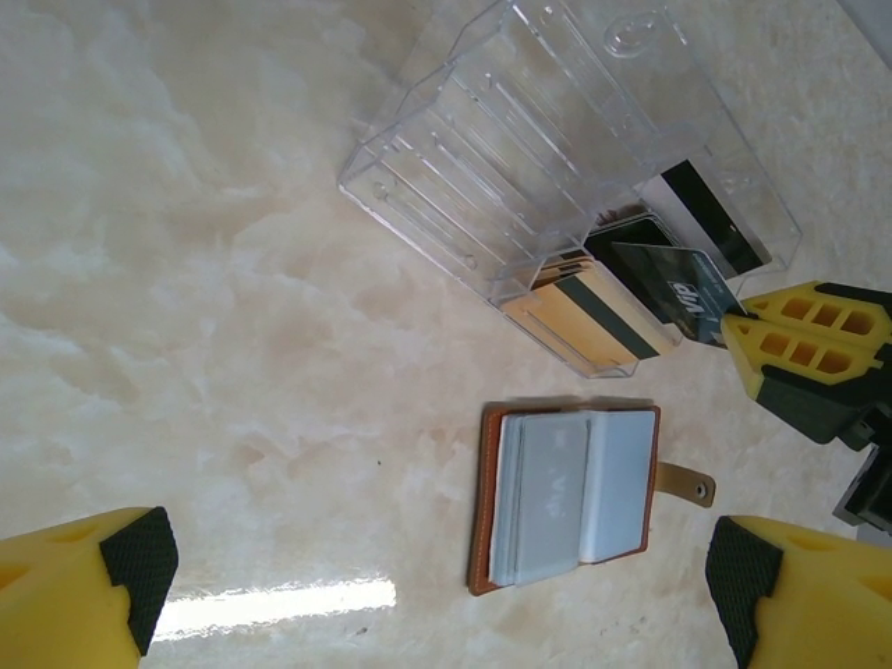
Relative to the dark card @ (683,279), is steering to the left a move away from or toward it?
Away from.

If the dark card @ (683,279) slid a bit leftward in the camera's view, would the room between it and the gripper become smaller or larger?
Smaller.

